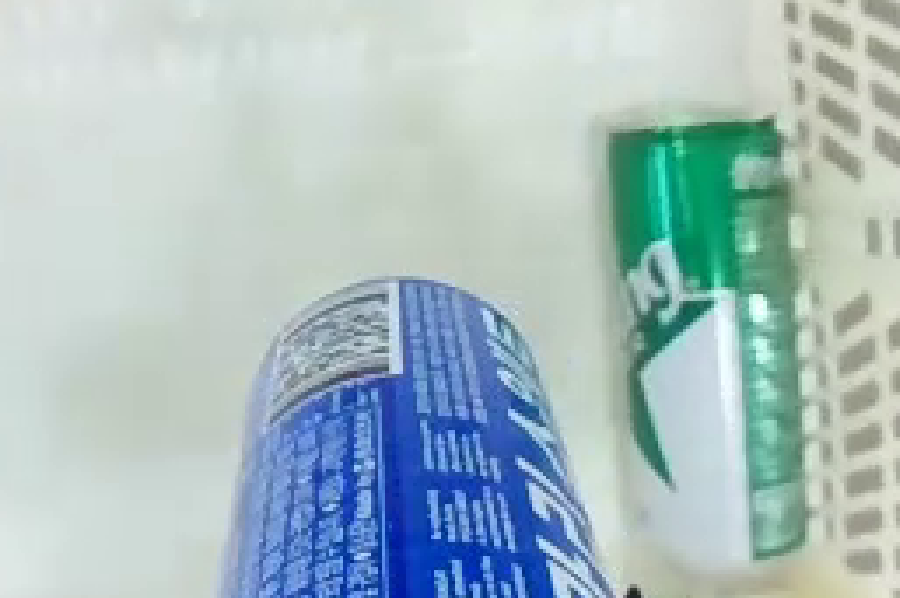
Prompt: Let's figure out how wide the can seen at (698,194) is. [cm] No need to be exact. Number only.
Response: 5

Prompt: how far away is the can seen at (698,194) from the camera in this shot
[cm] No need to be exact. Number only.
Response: 34

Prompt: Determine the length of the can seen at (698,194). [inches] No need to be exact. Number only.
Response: 5

